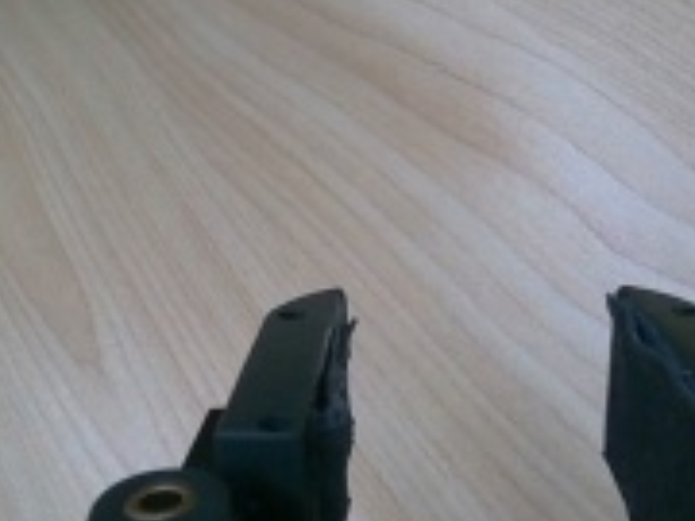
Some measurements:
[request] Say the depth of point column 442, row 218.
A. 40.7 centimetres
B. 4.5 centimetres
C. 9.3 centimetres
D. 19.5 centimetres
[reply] D
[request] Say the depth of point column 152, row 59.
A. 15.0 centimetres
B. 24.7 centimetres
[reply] B
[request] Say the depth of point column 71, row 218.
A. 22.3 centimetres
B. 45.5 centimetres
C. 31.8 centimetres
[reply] A
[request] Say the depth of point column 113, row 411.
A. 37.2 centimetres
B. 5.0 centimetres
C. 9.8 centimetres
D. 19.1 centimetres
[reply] D
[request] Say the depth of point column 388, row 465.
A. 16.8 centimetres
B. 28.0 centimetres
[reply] A
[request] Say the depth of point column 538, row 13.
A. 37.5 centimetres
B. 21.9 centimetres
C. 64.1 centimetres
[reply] B
